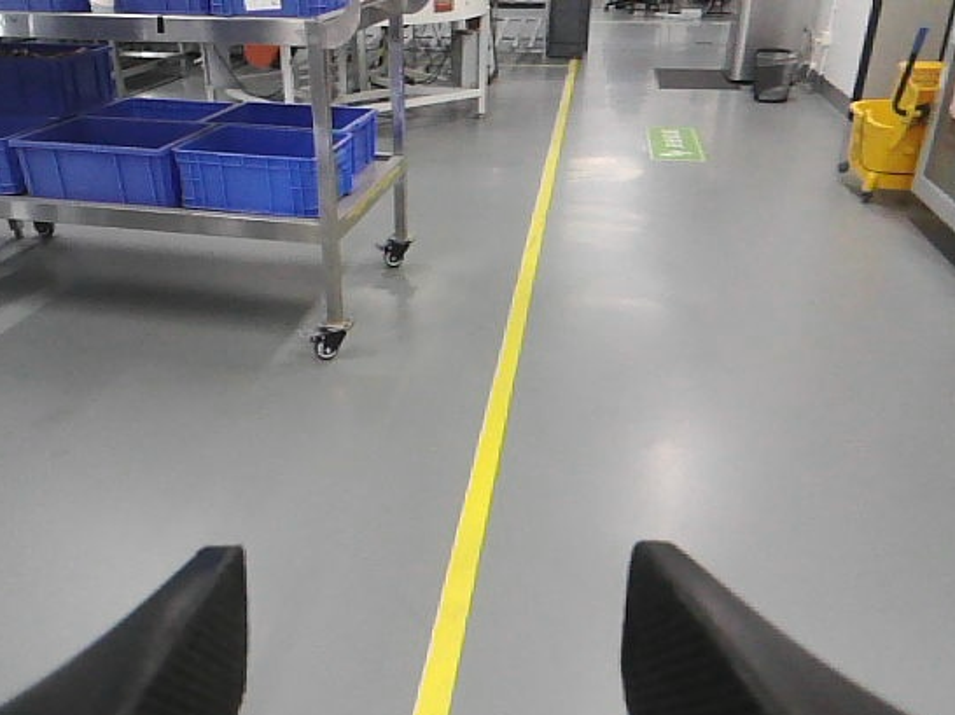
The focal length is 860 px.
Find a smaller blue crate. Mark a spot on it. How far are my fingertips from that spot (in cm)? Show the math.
Where the fingertips would meet: at (437, 606), depth ≈ 12.0 cm
Smaller blue crate: at (237, 166), depth ≈ 228.6 cm
Ahead = object depth − fingertip depth = 228.6 − 12.0 = 216.6 cm
Right of the fingertips ≈ -52.8 cm
Down from the fingertips ≈ -62.2 cm
Total distance = √(ahead² + right² + down²) = √(216.6² + (-52.8)² + (-62.2)²) = 231.5 cm
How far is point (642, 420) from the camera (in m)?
2.171
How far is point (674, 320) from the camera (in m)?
2.687
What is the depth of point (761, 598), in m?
1.616
